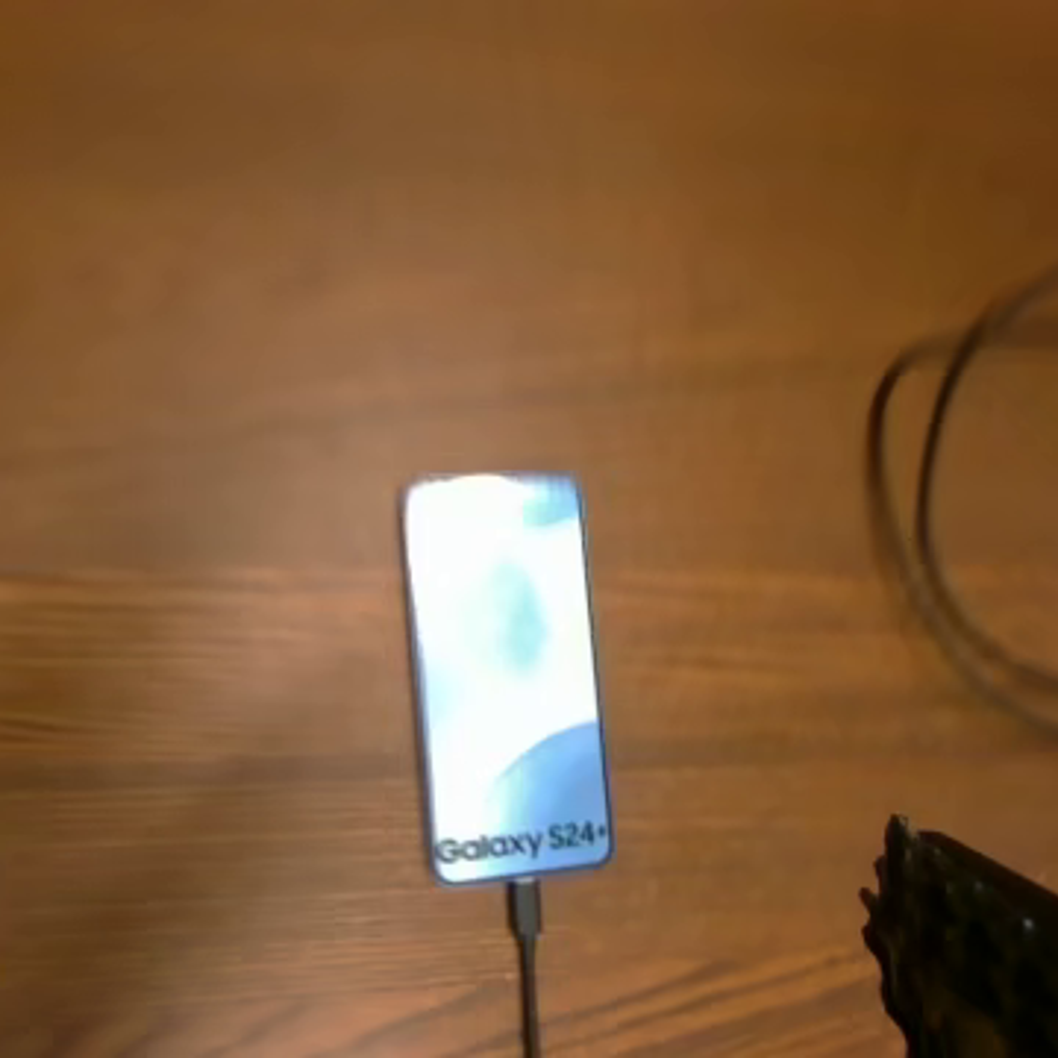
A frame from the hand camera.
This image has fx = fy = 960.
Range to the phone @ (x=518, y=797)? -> 37.8 cm
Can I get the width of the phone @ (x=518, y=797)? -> 7.4 cm
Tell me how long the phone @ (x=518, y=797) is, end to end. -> 16.0 cm
